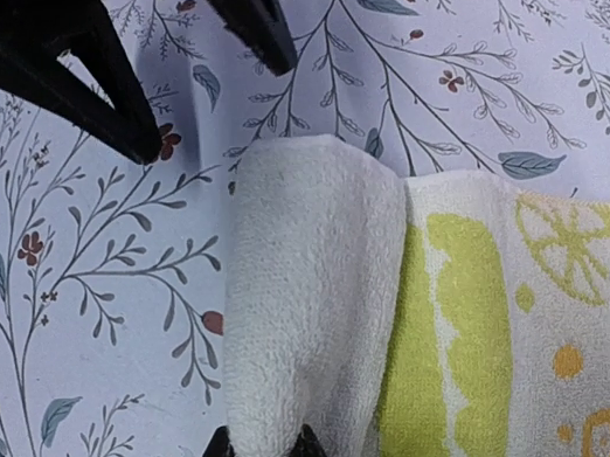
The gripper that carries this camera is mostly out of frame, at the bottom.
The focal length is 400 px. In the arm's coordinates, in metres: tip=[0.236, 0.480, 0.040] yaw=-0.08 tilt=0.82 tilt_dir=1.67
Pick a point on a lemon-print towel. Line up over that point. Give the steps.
Lemon-print towel: at (436, 320)
Going straight down, the gripper lands at: (280, 428)
Offset right in the picture ≈ 0.051 m
Offset up in the picture ≈ 0.030 m
Picture right, in the arm's axes = (cos(yaw), sin(yaw)) = (cos(-0.08), sin(-0.08)) = (0.997, -0.080)
Picture up, in the arm's axes = (-sin(yaw), cos(yaw)) = (0.080, 0.997)
Move = offset right * picture right + offset up * picture up = 0.051 * (0.997, -0.080) + 0.030 * (0.080, 0.997) = (0.053, 0.026) m
Goal = tip + move = (0.236, 0.480) + (0.053, 0.026) = (0.289, 0.506) m
Distance to move = sqrt(0.053^2 + 0.026^2) = 0.059 m
Lined up already (within 0.02 m)? 0.059 >= 0.02, so no
